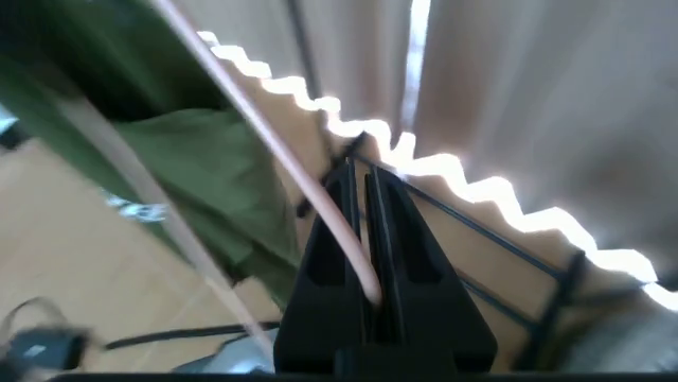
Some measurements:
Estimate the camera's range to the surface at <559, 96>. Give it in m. About 0.644 m.
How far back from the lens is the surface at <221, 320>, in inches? About 40.1 in.
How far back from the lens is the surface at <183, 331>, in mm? About 1024 mm.
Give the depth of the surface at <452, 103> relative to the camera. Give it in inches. About 32.0 in.
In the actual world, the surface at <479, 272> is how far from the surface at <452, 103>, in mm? About 467 mm.
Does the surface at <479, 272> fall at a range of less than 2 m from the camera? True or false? True.
